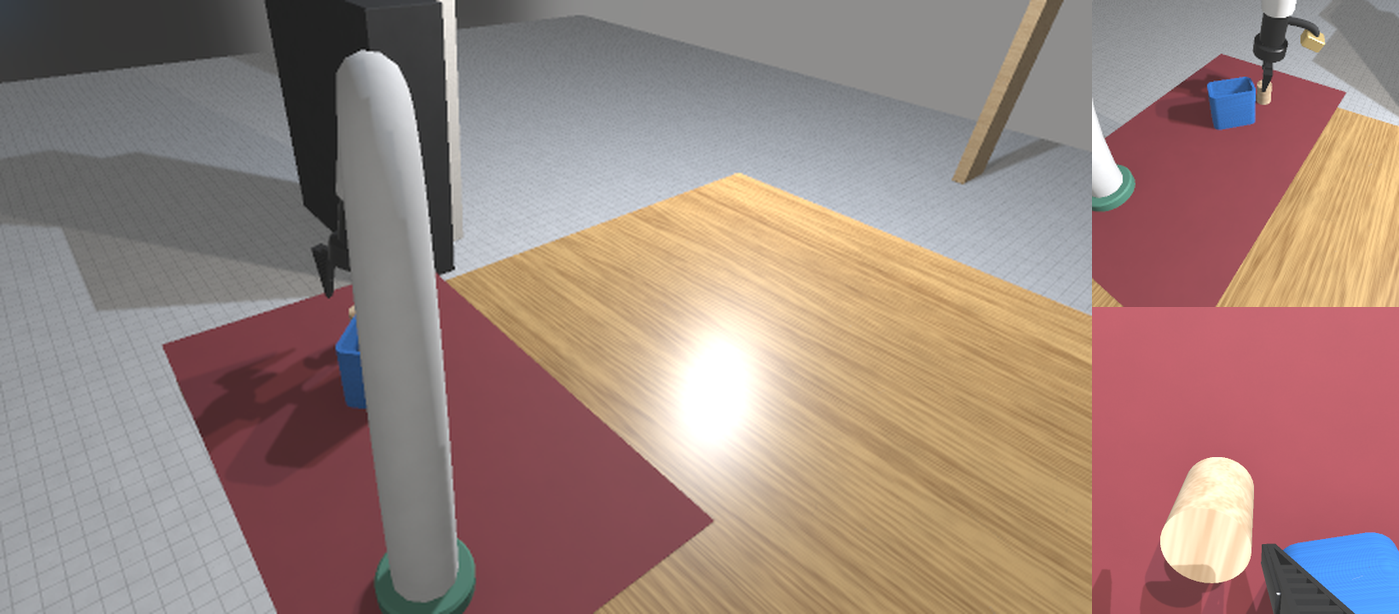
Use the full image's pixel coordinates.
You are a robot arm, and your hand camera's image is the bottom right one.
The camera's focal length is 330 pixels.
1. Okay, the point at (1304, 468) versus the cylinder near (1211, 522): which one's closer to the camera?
The cylinder near (1211, 522).
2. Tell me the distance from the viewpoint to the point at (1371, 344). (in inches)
About 5.4 inches.
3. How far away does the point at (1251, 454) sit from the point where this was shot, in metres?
About 0.159 metres.
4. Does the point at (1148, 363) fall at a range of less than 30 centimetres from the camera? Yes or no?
Yes.
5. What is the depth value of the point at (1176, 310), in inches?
About 5.3 inches.
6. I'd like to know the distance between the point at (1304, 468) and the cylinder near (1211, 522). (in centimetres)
About 6.0 centimetres.
